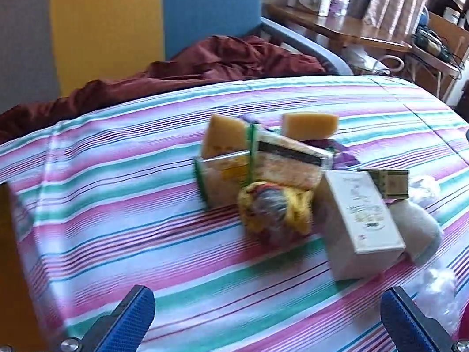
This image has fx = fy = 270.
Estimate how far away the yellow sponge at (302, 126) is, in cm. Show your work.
Physical size ~ 7.0 cm
Edges: (281, 126), (337, 126)
Size in the image = 337 - 281 = 56 px
Depth = focal length * physical size / size in the image = 270 * 7.0 / 56 = 33.8 cm
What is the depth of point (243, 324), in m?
0.200
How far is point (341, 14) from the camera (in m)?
1.137
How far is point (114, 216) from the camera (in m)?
0.245
